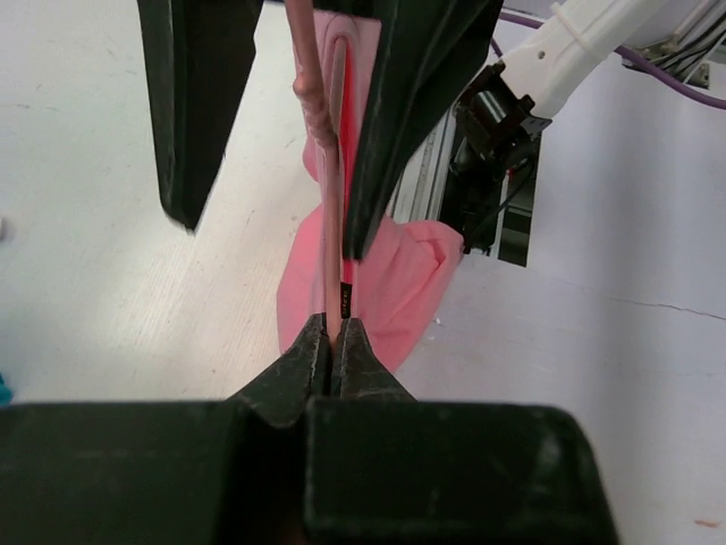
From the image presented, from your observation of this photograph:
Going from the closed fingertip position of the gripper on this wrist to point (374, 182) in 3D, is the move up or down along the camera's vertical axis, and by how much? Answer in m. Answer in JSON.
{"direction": "up", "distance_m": 0.037}

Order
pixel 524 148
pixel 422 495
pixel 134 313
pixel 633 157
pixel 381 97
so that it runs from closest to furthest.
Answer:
pixel 422 495 < pixel 381 97 < pixel 524 148 < pixel 134 313 < pixel 633 157

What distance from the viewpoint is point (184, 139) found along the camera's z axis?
97 mm

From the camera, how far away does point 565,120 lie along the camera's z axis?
60.3 centimetres

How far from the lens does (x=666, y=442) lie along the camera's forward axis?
1.550ft

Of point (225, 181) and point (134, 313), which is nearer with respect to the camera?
point (134, 313)

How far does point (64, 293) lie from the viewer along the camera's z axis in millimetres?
468

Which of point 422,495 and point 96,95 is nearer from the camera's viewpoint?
point 422,495

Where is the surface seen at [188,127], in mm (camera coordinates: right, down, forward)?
(-36, -33, 97)

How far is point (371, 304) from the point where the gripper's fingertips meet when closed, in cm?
31.4

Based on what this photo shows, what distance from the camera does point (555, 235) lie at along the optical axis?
1.789 ft

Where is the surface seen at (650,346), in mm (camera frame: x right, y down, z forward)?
(342, 81, 509)

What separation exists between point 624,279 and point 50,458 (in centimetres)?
61.2

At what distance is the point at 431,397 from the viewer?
0.46 meters

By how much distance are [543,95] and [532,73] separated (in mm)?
23

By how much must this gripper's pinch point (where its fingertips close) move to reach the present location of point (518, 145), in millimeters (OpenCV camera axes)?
(167, -145, 286)

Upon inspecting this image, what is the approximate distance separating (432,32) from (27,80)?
664mm

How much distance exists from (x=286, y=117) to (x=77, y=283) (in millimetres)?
311

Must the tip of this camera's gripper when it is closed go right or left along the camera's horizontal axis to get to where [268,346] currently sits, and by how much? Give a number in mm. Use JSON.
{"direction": "left", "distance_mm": 85}

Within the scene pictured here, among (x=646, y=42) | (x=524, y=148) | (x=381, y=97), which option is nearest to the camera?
(x=381, y=97)

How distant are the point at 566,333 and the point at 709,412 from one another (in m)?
0.18

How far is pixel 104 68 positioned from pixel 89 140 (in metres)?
0.11

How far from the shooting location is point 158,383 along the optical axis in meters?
0.45

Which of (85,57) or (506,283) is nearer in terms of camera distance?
(506,283)

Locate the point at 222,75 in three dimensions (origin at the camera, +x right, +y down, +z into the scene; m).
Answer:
(-0.032, -0.049, 0.109)

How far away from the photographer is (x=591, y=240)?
0.55 m

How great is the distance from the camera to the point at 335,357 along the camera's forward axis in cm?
11.0
